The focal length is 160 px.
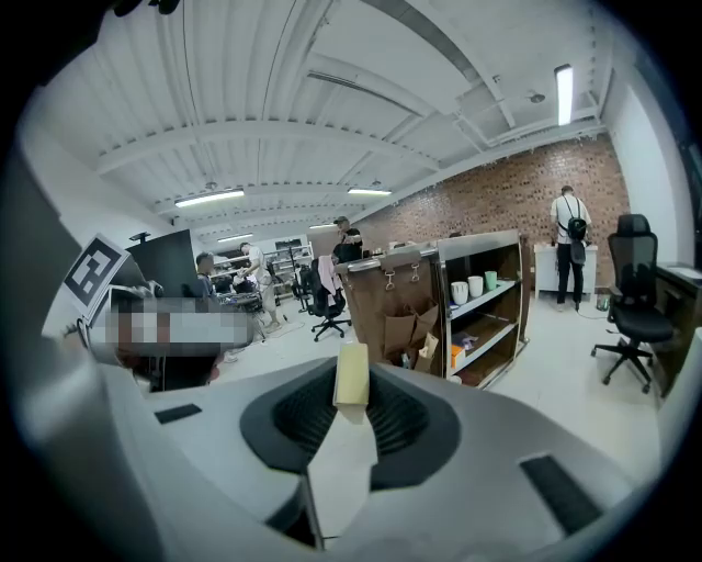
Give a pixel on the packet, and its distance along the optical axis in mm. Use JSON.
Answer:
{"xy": [351, 377], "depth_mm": 91}

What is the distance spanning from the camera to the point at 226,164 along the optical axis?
74.13 inches

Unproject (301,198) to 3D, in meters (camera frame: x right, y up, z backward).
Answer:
(-1.332, 2.091, -3.957)

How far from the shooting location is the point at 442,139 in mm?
2162

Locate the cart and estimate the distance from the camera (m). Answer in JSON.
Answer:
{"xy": [408, 306], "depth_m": 0.547}

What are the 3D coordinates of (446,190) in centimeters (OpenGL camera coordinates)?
(201.7, 187.2, -299.3)

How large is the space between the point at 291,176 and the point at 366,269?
3347 mm

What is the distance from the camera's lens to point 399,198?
4.085 meters

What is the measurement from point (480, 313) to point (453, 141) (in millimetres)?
3054

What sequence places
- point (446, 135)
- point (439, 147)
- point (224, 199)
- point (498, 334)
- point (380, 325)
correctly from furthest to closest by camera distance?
point (224, 199) > point (439, 147) > point (446, 135) > point (498, 334) > point (380, 325)

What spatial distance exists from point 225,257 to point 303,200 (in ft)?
9.316

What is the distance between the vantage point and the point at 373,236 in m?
5.397

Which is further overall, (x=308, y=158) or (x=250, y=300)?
(x=250, y=300)

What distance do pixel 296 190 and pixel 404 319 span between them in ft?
12.281

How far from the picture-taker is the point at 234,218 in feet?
12.583

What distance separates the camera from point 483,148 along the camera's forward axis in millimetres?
1928

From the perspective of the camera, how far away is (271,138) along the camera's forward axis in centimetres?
171.6

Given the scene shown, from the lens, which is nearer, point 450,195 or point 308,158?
point 308,158

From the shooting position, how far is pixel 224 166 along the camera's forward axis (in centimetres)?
191.0
